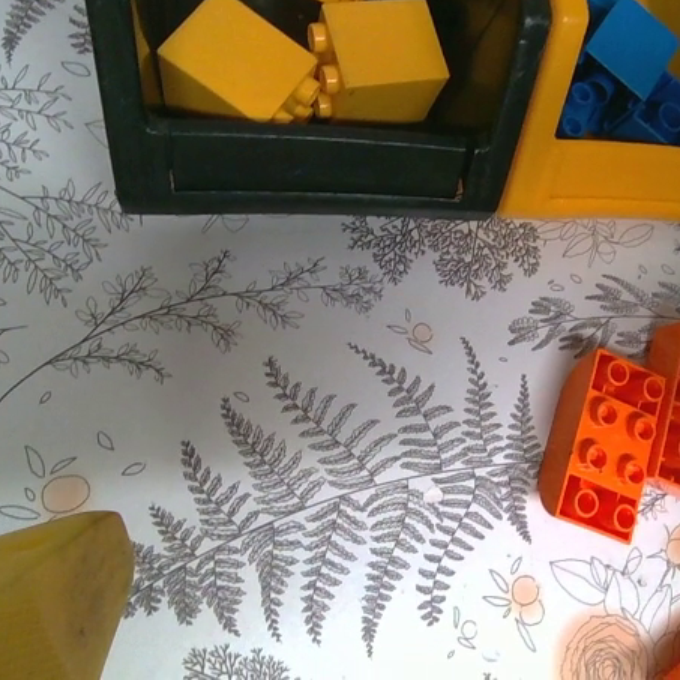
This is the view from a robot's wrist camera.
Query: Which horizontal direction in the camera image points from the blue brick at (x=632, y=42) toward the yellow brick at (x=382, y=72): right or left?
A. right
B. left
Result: B.
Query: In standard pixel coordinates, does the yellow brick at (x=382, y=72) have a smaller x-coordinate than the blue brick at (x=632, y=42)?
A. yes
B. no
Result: A.
